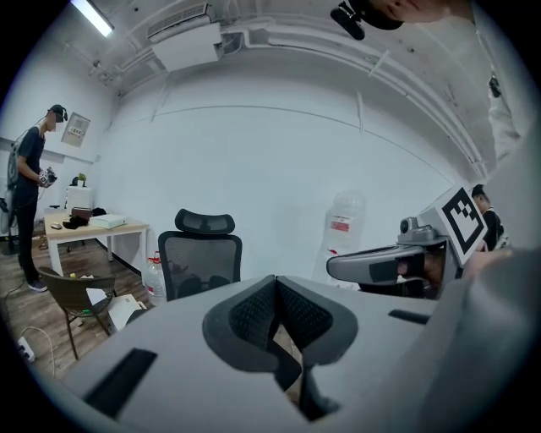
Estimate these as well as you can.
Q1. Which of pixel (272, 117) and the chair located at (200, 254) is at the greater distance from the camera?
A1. Pixel (272, 117)

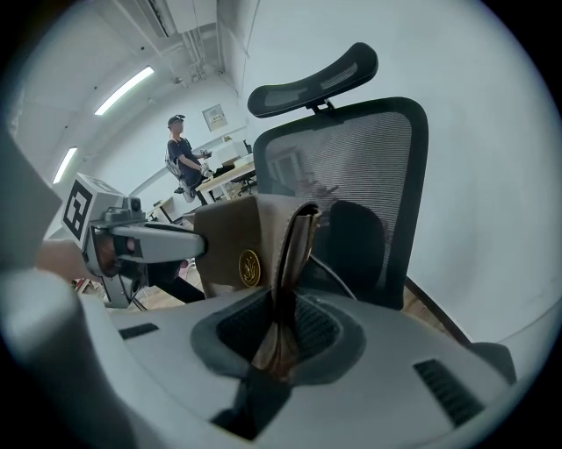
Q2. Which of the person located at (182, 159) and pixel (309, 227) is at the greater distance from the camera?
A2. The person located at (182, 159)

